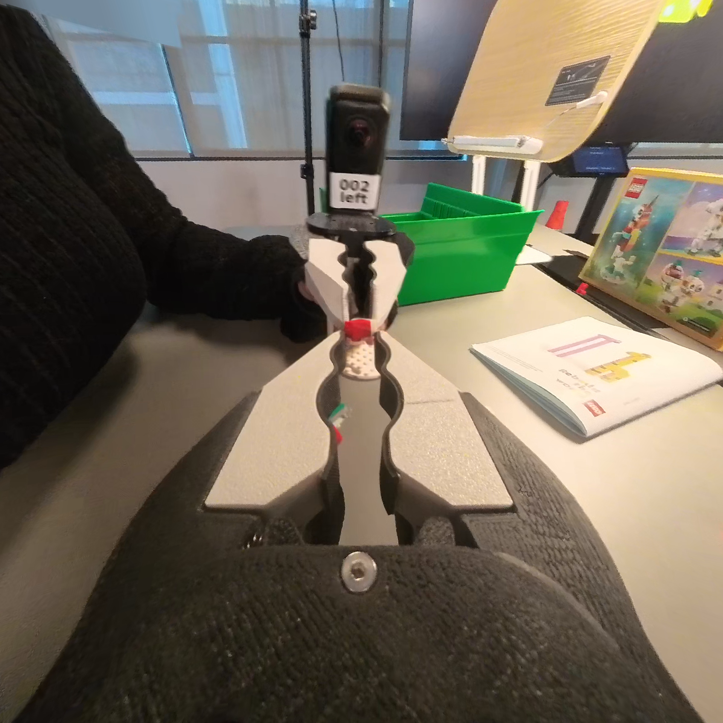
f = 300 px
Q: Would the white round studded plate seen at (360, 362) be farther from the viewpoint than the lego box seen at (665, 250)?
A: Nope
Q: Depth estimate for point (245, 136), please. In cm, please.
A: It's 243.4 centimetres away.
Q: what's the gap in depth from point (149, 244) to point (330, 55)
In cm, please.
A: I'd say 186.2 centimetres.
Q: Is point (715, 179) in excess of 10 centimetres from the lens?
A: Yep
